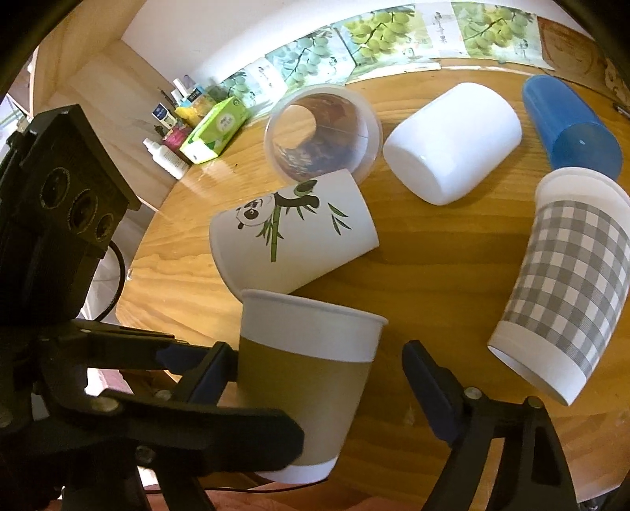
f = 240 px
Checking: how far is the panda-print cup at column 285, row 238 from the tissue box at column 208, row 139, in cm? 37.1 centimetres
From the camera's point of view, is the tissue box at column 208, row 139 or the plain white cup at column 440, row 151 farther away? the tissue box
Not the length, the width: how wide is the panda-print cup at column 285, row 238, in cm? 5.2 centimetres
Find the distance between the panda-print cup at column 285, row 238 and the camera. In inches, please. 4.6 inches
